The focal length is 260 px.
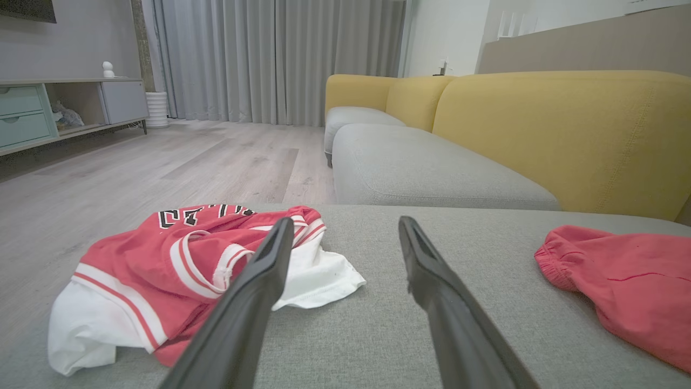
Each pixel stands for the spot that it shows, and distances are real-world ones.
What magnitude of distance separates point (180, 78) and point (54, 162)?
2189 mm

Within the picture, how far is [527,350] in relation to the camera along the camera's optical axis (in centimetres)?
20.9

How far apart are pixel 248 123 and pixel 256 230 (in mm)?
3589

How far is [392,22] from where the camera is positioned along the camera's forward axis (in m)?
3.314

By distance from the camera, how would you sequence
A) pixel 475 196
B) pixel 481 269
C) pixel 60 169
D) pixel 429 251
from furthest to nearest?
pixel 60 169, pixel 475 196, pixel 481 269, pixel 429 251

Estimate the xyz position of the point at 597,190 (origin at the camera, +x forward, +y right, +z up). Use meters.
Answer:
(0.663, 0.658, 0.041)

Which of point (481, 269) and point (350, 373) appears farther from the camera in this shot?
point (481, 269)

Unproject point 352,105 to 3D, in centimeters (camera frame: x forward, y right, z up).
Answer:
(291.5, 7.7, 111.5)

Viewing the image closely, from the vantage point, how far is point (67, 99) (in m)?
1.922

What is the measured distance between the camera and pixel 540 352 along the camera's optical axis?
0.208 metres

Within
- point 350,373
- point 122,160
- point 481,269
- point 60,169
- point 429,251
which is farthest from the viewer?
point 122,160

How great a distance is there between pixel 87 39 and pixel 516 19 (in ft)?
10.910

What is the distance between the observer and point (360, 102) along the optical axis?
287.6cm

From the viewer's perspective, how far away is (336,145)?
1.388 metres

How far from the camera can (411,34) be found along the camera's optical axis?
120.86 inches

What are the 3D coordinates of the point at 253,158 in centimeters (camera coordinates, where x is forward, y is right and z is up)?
(203.1, -71.5, 36.7)

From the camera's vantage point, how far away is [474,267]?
0.985 feet

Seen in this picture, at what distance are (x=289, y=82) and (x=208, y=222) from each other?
3652 mm

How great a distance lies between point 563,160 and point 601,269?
2.022 ft

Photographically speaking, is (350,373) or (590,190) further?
(590,190)

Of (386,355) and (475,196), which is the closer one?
(386,355)

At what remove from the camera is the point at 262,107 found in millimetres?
3582

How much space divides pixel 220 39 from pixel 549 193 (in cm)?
386.3
